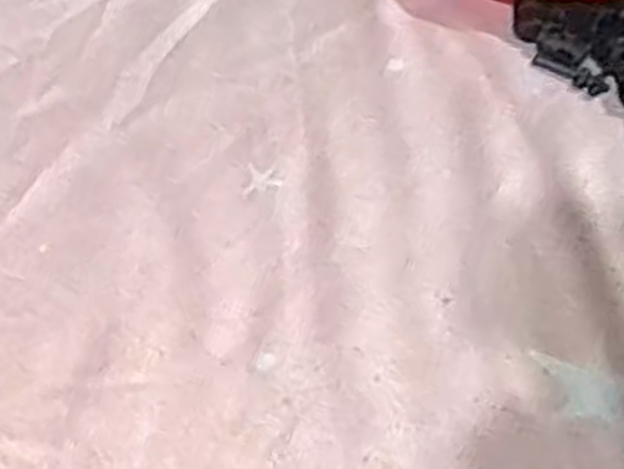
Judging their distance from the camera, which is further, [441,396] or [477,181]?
[477,181]

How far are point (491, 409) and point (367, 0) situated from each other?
18.1 centimetres

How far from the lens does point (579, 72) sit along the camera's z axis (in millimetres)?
367

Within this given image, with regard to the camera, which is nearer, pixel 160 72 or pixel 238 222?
pixel 238 222

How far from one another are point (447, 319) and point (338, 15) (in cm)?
14.4

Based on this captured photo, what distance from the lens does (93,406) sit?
0.924 ft

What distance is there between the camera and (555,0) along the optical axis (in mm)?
378

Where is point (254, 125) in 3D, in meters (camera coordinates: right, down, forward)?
(-0.021, -0.040, 0.347)

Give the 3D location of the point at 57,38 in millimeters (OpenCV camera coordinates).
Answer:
(-100, -77, 364)

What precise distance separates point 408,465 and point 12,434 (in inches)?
4.52

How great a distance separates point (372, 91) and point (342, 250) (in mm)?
74

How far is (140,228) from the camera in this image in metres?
0.32

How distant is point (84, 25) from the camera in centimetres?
36.9

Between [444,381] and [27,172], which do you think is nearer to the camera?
[444,381]

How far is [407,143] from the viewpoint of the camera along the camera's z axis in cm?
34.4

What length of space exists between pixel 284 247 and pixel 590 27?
157mm

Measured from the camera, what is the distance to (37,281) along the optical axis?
0.31 m

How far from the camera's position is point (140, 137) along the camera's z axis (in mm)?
341

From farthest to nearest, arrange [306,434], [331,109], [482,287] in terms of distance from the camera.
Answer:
[331,109]
[482,287]
[306,434]

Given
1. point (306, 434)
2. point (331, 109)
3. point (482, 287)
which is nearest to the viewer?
point (306, 434)

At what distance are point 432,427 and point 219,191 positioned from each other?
4.26 inches

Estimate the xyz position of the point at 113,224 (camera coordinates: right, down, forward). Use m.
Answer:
(-0.067, -0.004, 0.318)

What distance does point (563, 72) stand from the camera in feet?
1.21
